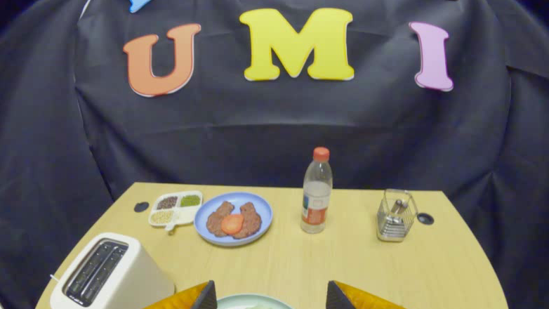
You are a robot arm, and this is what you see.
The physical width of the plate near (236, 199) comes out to 20.6 centimeters.
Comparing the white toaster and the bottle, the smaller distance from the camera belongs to the white toaster.
